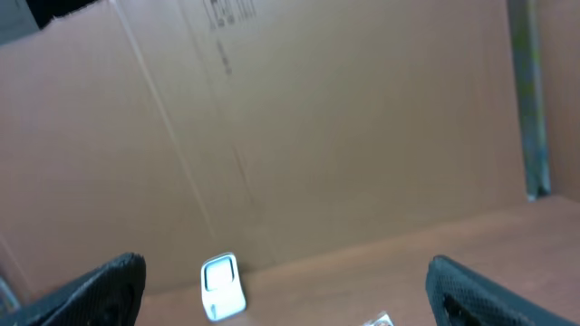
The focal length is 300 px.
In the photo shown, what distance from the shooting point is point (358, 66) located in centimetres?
66.0

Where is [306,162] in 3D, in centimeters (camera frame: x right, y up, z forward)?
(4.8, -0.2, 72.7)

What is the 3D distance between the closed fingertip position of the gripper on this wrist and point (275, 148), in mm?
634

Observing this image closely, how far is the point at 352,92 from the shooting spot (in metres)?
0.68

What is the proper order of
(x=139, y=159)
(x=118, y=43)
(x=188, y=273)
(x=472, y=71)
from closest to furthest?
(x=472, y=71)
(x=118, y=43)
(x=139, y=159)
(x=188, y=273)

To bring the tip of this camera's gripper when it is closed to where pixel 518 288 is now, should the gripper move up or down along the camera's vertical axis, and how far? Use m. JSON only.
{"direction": "down", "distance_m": 0.181}

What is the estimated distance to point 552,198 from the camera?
0.69 metres

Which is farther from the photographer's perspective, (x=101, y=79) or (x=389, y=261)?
(x=101, y=79)

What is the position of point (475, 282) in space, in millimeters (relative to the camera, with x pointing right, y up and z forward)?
(47, -30, 72)

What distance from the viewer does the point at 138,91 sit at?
28.22 inches

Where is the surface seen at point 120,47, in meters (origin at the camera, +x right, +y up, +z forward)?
(-0.395, 0.272, 0.693)

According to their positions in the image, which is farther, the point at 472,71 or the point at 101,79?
the point at 101,79

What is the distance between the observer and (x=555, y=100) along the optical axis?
2.076ft

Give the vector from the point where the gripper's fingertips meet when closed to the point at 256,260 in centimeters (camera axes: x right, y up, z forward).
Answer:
(-8.6, -23.7, 71.3)

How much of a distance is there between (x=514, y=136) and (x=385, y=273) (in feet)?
1.42

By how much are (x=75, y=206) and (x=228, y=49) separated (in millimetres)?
613

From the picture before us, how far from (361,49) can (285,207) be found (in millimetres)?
421

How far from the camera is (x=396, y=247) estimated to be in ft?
2.30

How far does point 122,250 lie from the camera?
839mm

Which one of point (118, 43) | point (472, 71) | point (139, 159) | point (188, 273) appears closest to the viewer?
point (472, 71)

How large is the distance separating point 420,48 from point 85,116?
0.82 meters

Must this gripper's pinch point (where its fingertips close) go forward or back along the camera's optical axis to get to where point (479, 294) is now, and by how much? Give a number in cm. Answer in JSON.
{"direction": "back", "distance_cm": 2.5}

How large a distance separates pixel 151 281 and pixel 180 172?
357mm

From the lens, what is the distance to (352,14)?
2.081 ft

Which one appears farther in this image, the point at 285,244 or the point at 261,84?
the point at 285,244

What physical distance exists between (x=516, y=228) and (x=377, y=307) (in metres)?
0.36

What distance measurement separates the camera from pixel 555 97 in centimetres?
63.1
